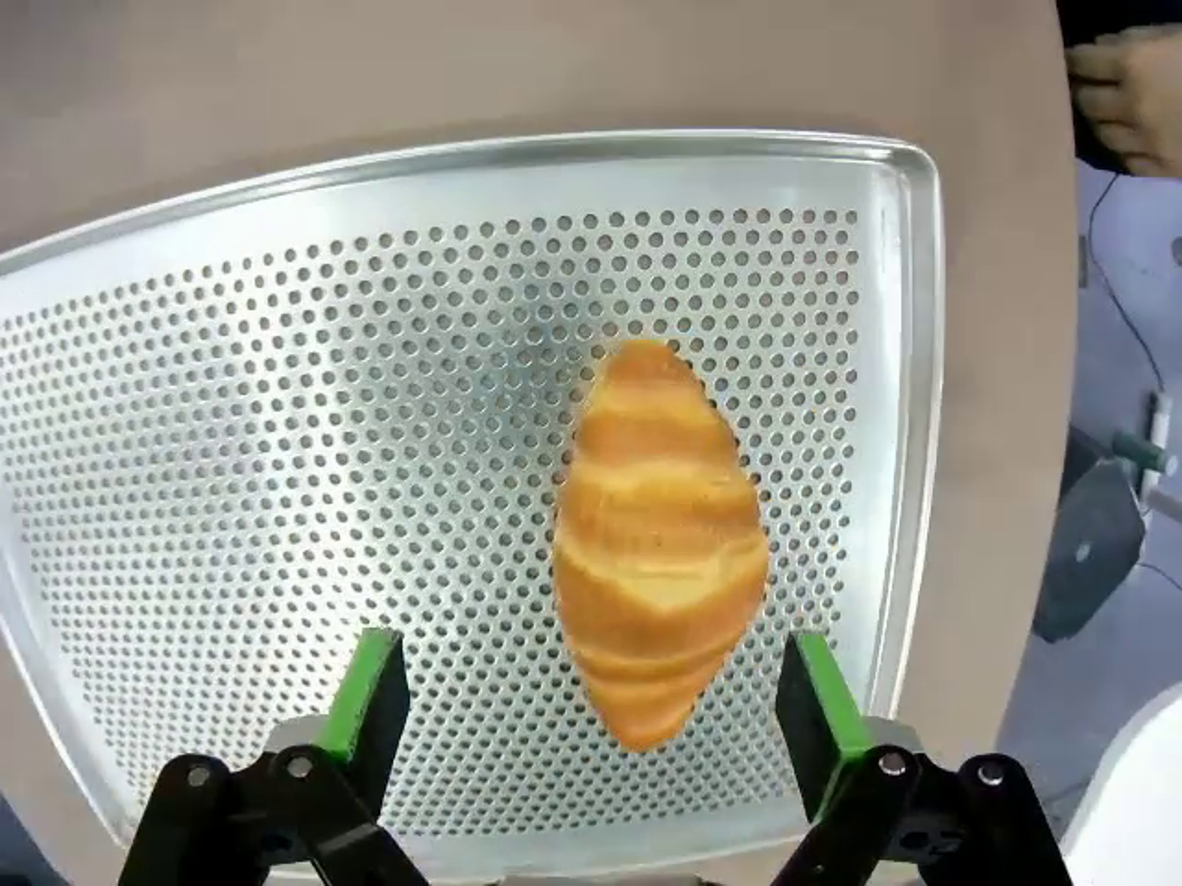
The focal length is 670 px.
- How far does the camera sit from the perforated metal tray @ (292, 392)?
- About 21.1 centimetres.
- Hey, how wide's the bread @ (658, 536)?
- About 6.5 centimetres.
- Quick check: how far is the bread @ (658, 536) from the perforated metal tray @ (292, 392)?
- About 12.9 centimetres.
